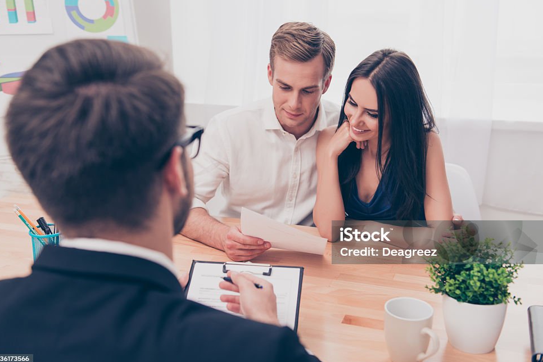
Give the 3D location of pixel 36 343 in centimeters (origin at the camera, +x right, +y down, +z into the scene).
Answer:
(-26, 18, 56)

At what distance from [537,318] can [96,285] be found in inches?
33.2

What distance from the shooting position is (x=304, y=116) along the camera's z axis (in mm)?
1772

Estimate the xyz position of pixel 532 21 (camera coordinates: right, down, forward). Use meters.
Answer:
(1.26, -0.77, 2.45)

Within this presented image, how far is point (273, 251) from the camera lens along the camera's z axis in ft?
4.64

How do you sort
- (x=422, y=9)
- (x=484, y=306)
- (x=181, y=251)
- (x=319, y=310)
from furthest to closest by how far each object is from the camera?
(x=422, y=9), (x=181, y=251), (x=319, y=310), (x=484, y=306)

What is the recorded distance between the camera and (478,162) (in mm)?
2558

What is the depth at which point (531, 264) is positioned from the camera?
1.34 metres

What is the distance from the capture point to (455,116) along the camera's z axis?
2.55 metres

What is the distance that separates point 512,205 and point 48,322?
2523 mm

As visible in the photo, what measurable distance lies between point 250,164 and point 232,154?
79mm

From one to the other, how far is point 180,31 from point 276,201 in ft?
5.11

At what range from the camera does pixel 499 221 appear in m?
2.45

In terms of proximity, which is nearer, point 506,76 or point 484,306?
point 484,306

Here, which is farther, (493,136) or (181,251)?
(493,136)

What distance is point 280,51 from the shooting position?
1715 mm

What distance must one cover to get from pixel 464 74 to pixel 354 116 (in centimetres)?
110

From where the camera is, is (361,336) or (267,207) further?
(267,207)

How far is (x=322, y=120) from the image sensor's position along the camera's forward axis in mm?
1878

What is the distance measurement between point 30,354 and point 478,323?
0.76 m

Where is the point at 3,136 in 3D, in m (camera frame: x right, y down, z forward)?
(-0.35, -0.06, 0.67)

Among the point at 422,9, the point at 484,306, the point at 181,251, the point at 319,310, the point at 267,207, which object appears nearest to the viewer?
the point at 484,306

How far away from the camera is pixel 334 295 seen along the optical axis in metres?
1.18
